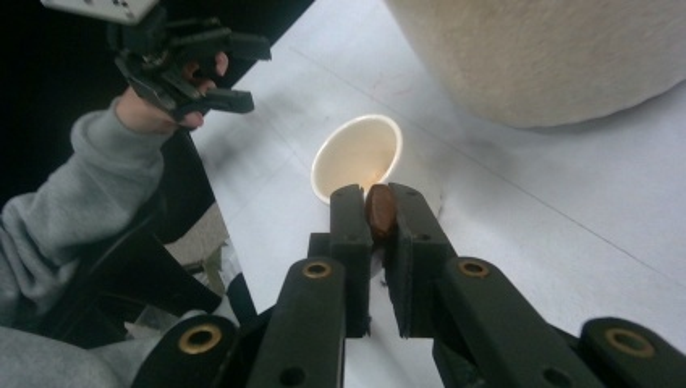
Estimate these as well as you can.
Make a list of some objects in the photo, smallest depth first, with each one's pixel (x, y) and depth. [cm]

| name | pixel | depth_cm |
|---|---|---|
| large beige pot | [518, 63] | 16.4 |
| white cup | [366, 151] | 24.0 |

